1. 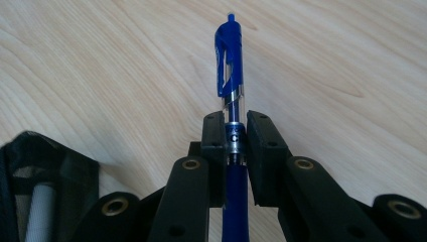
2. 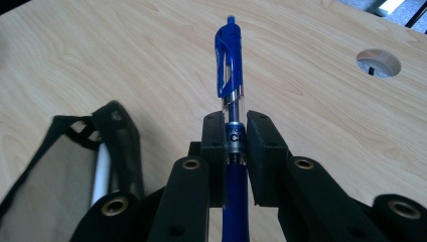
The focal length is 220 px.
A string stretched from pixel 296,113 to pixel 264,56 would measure 96 mm.
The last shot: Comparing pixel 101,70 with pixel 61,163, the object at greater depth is pixel 101,70.
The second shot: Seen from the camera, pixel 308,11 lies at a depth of 335 mm.
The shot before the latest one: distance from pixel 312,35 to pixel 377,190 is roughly 125 mm
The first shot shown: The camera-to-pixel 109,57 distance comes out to 193 mm.
